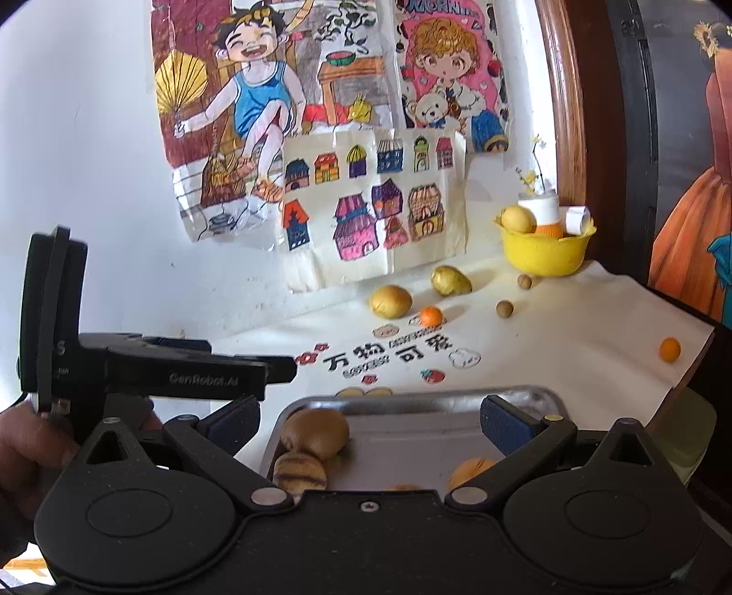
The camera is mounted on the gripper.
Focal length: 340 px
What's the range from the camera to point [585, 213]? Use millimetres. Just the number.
554

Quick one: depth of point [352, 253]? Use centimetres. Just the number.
59.0

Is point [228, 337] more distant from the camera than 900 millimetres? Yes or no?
No.

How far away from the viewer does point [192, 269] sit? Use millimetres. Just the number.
496

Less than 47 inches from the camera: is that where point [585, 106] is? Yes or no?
Yes.

